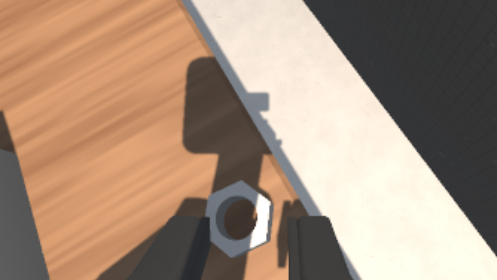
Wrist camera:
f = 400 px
<question>Which direction and how far sideways to align the fingertips with the nut? In centimeters, please. Use signs: + is right.</question>
<answer>-1.0</answer>
<question>In gripper-forward terms, how far away is the nut from the tips? In centimeters, please.</question>
<answer>1.2</answer>
<question>What's the distance from the claw tips to the point at (75,15)? In centimeters, please.</question>
<answer>11.8</answer>
